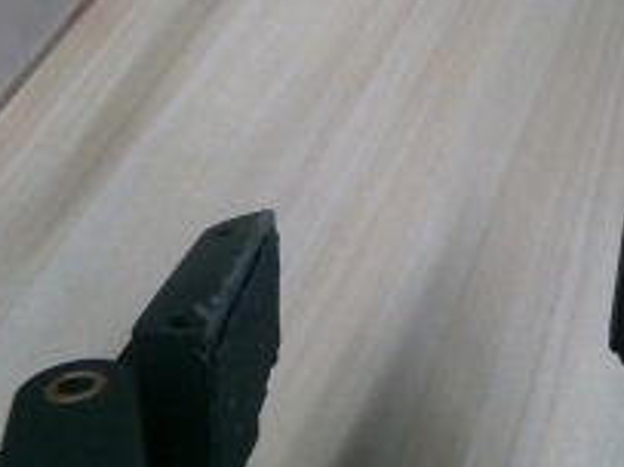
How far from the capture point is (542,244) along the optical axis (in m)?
0.15

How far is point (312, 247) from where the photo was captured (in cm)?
15.2

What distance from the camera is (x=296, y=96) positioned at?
16.9 centimetres

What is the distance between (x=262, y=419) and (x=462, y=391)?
4.2cm

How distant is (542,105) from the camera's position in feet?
0.56

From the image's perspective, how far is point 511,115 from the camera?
0.557 ft

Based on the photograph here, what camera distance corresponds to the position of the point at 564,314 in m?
0.15

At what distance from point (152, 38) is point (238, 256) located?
0.349 ft

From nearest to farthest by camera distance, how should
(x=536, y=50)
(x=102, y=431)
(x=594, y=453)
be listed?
(x=102, y=431)
(x=594, y=453)
(x=536, y=50)

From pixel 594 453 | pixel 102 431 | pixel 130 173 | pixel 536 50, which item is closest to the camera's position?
pixel 102 431

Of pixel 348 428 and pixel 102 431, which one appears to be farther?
pixel 348 428

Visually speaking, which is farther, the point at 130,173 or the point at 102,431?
the point at 130,173

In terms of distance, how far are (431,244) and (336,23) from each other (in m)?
0.07

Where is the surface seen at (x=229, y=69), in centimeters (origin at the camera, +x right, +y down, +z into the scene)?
(-2.0, -4.2, 17.2)

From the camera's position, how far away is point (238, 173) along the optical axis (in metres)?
0.16

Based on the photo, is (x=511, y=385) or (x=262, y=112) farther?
(x=262, y=112)

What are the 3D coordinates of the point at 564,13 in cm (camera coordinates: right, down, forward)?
(7.3, -6.4, 18.6)

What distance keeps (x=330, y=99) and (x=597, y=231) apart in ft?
0.24

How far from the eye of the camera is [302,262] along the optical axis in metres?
0.15

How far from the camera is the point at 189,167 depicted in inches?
6.27

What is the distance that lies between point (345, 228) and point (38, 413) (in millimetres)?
96

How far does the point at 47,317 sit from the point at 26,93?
0.06 metres

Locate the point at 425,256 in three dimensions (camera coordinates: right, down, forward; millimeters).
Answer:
(26, 5, 152)
